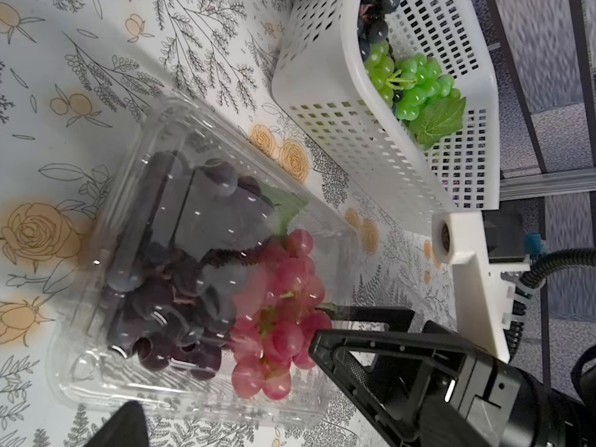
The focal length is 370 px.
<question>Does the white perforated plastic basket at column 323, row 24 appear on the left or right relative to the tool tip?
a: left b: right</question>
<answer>b</answer>
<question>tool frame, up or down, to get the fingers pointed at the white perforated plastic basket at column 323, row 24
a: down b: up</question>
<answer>b</answer>
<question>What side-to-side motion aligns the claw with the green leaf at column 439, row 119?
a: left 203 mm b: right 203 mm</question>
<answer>b</answer>
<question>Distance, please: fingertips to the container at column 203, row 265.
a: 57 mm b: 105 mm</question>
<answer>b</answer>
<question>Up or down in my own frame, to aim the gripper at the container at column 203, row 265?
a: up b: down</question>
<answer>b</answer>
